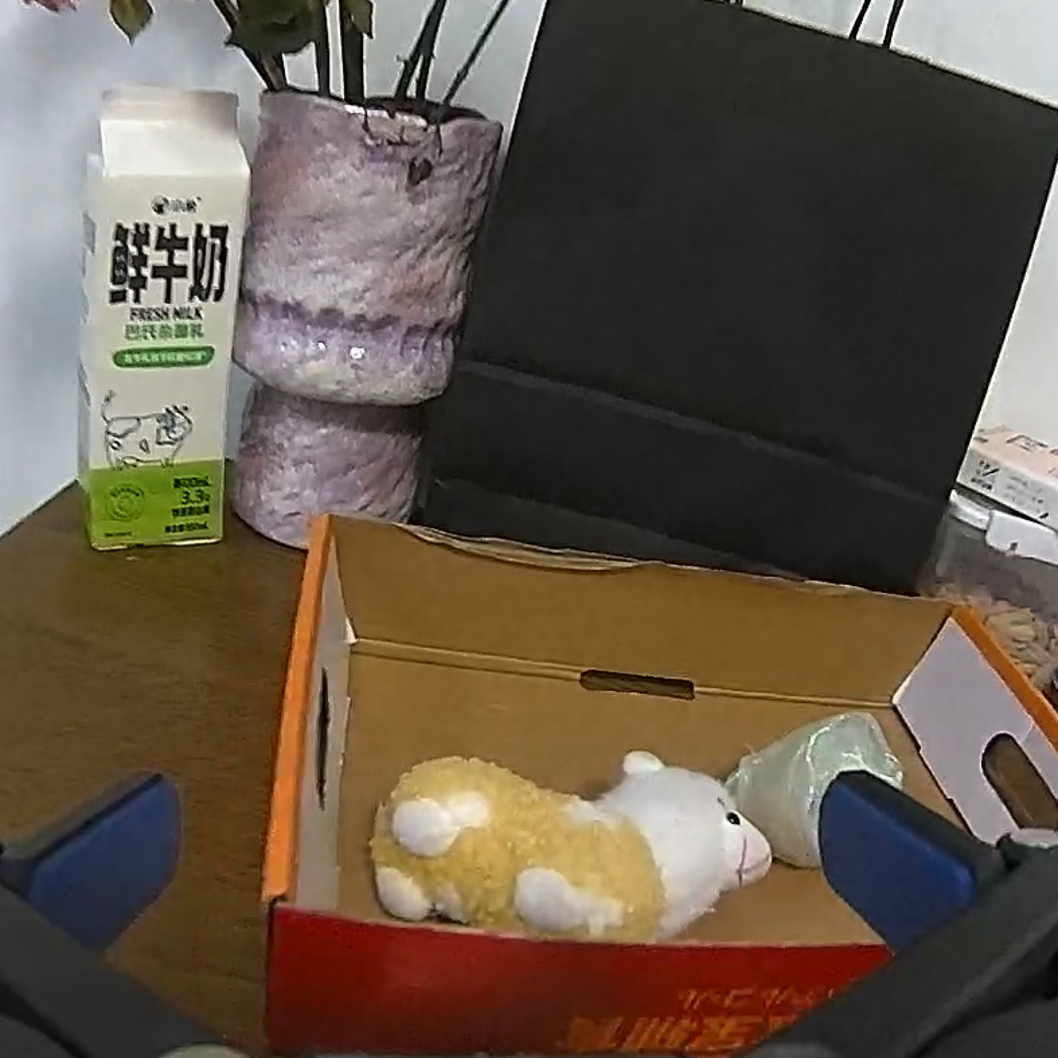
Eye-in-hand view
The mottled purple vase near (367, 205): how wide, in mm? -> Approximately 111mm.
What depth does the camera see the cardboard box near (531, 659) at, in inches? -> I'd estimate 18.9in.
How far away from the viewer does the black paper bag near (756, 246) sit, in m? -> Around 0.443m.
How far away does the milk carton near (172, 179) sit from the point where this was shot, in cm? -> Estimated at 43.0cm.
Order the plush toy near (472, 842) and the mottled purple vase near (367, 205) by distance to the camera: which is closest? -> The plush toy is the nearer one.
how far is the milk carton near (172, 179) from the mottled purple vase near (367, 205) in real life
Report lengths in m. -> Approximately 0.093m.
